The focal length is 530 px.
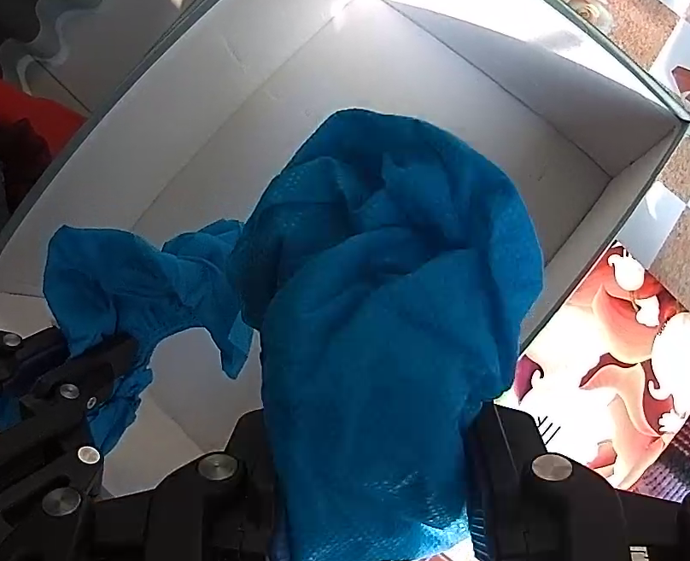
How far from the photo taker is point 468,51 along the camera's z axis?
28.1 cm

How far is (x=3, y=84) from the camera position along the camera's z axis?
1.857 ft

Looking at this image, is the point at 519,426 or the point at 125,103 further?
the point at 125,103

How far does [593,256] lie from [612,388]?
0.065 meters

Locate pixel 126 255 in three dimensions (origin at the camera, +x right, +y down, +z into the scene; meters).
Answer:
(-0.075, -0.007, 0.170)

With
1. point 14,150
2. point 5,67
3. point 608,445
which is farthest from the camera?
point 5,67

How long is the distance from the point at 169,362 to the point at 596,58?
0.278 metres

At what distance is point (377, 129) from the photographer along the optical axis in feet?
0.356

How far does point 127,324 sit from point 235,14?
0.155 metres

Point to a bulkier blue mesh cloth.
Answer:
(384, 279)

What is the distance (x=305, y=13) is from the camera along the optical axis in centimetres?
27.9

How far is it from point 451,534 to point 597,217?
7.70 inches

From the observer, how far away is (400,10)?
29.6cm

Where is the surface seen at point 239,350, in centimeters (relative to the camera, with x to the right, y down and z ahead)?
(-3.6, 2.4, 17.7)

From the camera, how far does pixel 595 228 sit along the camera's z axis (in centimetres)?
22.0

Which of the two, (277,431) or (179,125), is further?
(179,125)

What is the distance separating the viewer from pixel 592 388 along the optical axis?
207mm

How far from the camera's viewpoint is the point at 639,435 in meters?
0.202
